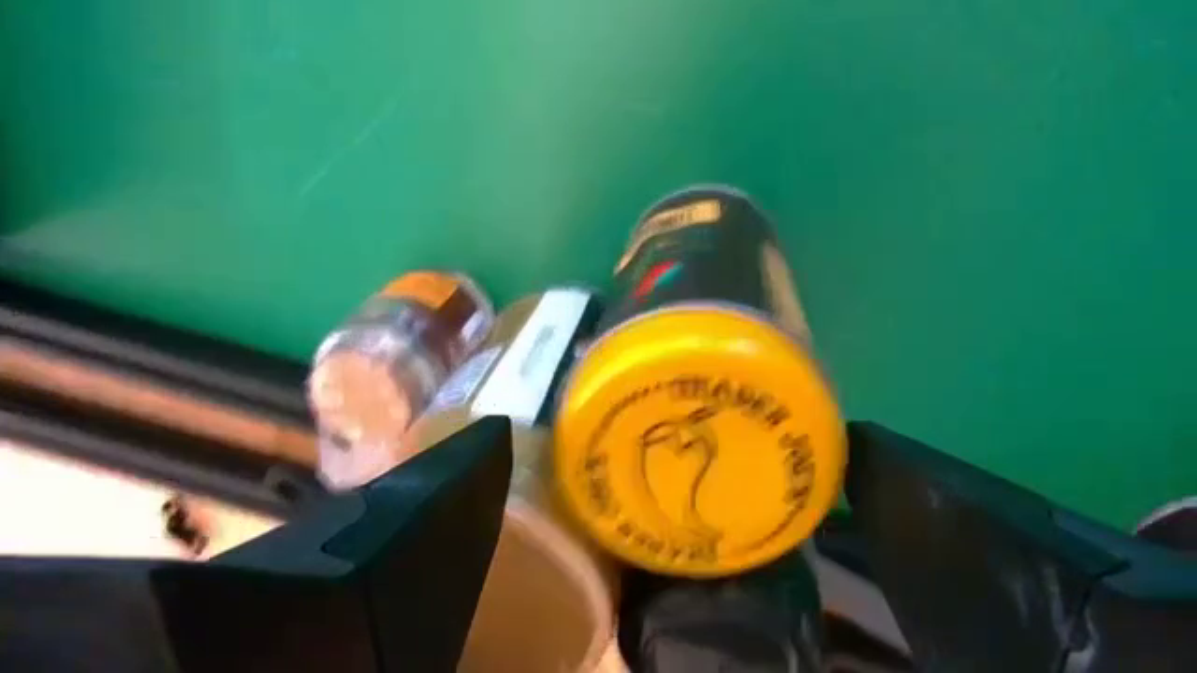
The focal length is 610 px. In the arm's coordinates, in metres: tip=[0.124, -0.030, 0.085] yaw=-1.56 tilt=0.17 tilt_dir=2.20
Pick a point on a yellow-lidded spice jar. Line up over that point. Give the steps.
Yellow-lidded spice jar: at (702, 421)
Going straight down, the gripper lands at: (659, 448)
Gap right in the image ≈ 0.006 m
Gap up in the image ≈ 0.012 m
Image right, in the arm's axes = (cos(yaw), sin(yaw)) = (cos(-1.56), sin(-1.56)) = (0.011, -1.000)
Image up, in the arm's axes = (-sin(yaw), cos(yaw)) = (1.000, 0.011)
Move = gap right × image right + gap up × image up = 0.006 × (0.011, -1.000) + 0.012 × (1.000, 0.011) = (0.012, -0.006) m
New position = tip + move = (0.124, -0.030) + (0.012, -0.006) = (0.136, -0.036) m
Length of the move = √(0.012² + (-0.006)²) = 0.013 m
Already lined up (within 0.02 m)? 0.013 < 0.02, so yes
